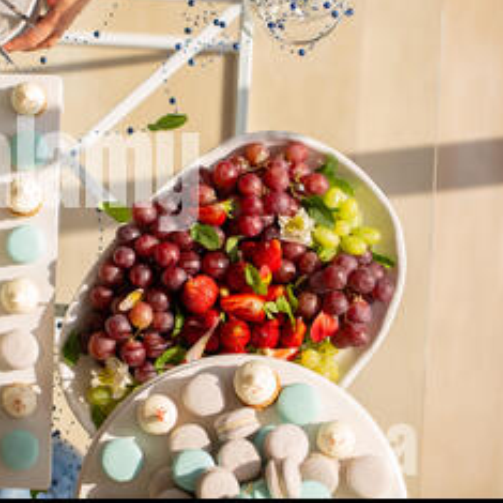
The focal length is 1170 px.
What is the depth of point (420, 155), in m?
1.393
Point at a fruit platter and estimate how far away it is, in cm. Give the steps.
Position in the image: (238, 272)
Edges: (58, 341), (392, 208)
Size in pixels = sqrt((392 - 58)**2 + (341 - 208)**2) = 360 px
Real size ~ 40.1 cm
Distance = focal length * real size / size in pixels = 1170 * 40.1 / 360 = 130.3 cm
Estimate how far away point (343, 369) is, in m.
1.323
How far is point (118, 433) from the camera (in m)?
1.222
